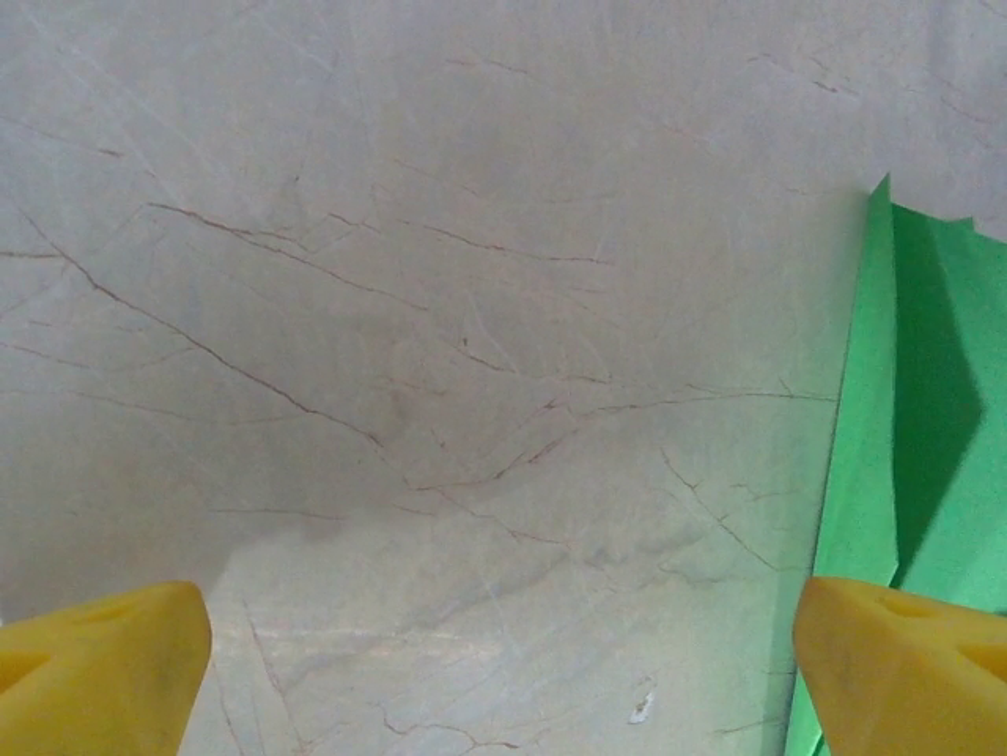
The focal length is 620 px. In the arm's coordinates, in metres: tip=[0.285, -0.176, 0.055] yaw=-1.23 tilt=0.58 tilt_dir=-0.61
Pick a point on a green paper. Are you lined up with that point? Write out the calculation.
Green paper: pixel (914, 515)
Going straight down, the gripper lands at: (411, 532)
Offset right in the picture ~ 0.157 m
Offset up in the picture ~ -0.019 m (measured in the arm's xy plane; from this camera angle, the point appears above the landing spot)
Picture right, in the arm's axes = (cos(yaw), sin(yaw)) = (cos(-1.23), sin(-1.23)) = (0.334, -0.942)
Picture up, in the arm's axes = (-sin(yaw), cos(yaw)) = (0.942, 0.334)
Move = offset right * picture right + offset up * picture up = 0.157 * (0.334, -0.942) + (-0.019) * (0.942, 0.334) = (0.035, -0.154) m
New position = tip + move = (0.285, -0.176) + (0.035, -0.154) = (0.320, -0.330) m
Distance to move = sqrt(0.035**2 + (-0.154)**2) = 0.158 m
Lined up (within 0.02 m)? 0.158 >= 0.02, so no
